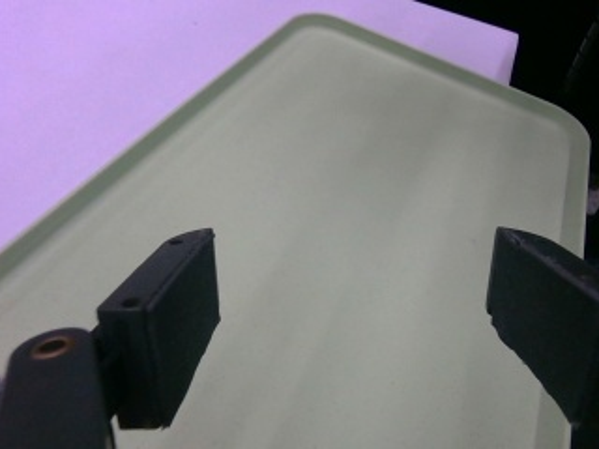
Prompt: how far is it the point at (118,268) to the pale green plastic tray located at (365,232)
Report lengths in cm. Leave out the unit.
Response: 13.9

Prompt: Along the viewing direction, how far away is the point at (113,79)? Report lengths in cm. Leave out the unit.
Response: 31.0

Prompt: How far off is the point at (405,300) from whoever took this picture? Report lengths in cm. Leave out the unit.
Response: 22.4

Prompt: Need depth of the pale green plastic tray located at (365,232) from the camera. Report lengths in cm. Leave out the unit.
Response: 24.9

